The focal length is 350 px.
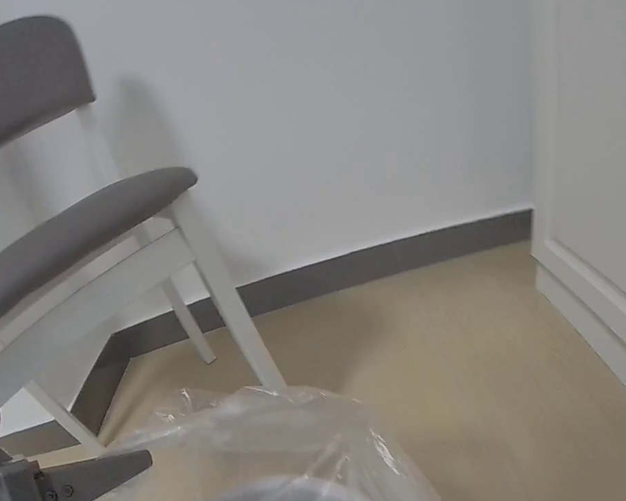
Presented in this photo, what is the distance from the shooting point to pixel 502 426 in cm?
42.8

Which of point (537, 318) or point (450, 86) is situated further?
point (450, 86)

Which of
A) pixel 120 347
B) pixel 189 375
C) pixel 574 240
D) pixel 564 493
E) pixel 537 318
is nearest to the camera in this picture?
pixel 564 493

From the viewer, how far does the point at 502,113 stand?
73.5cm

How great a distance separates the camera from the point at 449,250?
0.87 m

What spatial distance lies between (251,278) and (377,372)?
1.349ft

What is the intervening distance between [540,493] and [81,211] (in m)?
0.61

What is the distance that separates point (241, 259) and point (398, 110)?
1.589 ft

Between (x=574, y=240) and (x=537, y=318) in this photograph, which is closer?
(x=574, y=240)

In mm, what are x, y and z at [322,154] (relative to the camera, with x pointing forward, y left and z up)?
(776, -17, 204)

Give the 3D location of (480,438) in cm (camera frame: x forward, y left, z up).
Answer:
(42.4, -24.0, -26.6)

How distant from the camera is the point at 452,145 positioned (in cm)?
76.8

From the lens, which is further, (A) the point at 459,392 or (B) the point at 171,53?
(B) the point at 171,53

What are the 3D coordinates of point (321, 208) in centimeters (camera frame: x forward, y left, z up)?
(82.6, -1.7, 9.6)

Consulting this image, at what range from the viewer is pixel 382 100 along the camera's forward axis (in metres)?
0.73

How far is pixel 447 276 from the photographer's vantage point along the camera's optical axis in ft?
2.70

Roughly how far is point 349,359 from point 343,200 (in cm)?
35.7

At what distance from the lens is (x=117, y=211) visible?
12.49 inches

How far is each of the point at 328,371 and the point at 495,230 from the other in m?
0.56

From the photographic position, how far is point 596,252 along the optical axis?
1.432 feet

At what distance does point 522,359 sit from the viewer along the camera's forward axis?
527 millimetres

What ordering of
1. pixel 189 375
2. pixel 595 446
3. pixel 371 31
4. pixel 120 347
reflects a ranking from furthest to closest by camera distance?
pixel 120 347
pixel 189 375
pixel 371 31
pixel 595 446

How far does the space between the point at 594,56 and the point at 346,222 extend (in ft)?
1.93
